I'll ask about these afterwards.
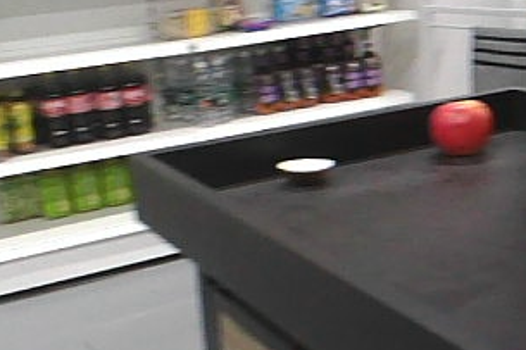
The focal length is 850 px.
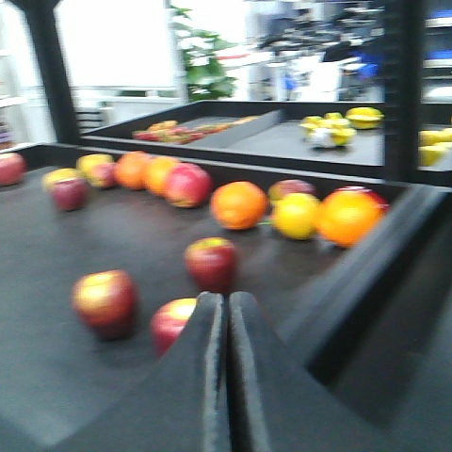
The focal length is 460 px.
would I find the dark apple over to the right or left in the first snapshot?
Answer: Right
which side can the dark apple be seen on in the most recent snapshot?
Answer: Left
